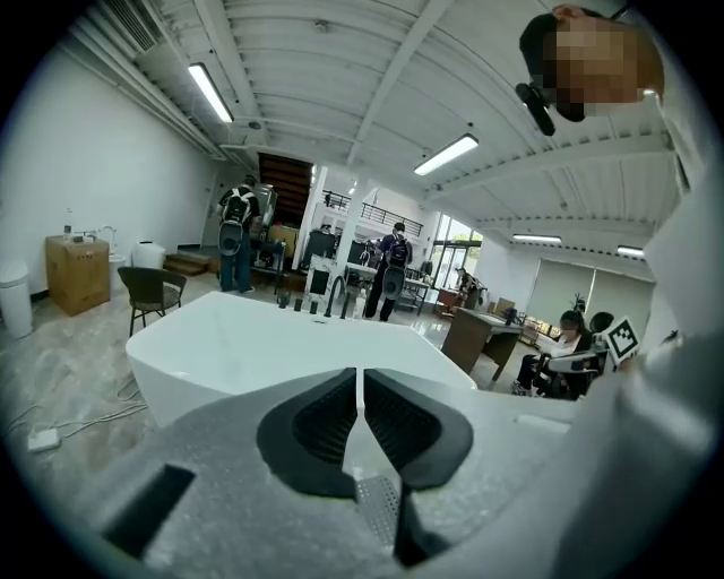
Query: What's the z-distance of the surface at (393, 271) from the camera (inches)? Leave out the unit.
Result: 95.9
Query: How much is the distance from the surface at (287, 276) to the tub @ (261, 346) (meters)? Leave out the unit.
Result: 2.787
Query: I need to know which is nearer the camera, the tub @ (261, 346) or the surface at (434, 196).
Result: tub @ (261, 346)
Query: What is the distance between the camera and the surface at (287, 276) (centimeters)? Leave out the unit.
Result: 318.6
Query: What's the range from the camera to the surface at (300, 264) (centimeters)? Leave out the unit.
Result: 358.3
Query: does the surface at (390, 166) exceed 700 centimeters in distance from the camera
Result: No.
